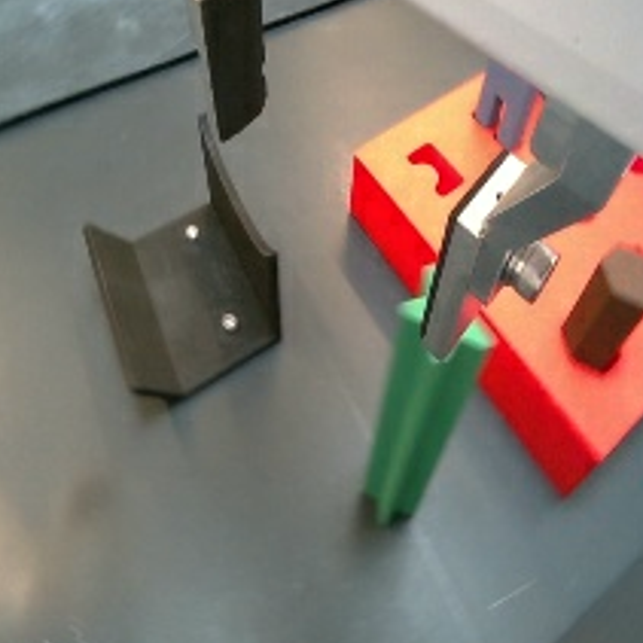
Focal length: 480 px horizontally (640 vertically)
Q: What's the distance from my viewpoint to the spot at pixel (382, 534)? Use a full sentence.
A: The distance between the lens and the spot at pixel (382, 534) is 11.6 in.
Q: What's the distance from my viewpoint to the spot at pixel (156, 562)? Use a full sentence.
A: The distance between the lens and the spot at pixel (156, 562) is 11.1 in.
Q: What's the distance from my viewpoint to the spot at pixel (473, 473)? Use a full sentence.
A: The distance between the lens and the spot at pixel (473, 473) is 12.3 in.
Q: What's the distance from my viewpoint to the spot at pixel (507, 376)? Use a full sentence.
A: The distance between the lens and the spot at pixel (507, 376) is 12.2 in.
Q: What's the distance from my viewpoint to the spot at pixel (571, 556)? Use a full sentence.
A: The distance between the lens and the spot at pixel (571, 556) is 11.5 in.
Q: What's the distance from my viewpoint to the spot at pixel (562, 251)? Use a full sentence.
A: The distance between the lens and the spot at pixel (562, 251) is 13.0 in.
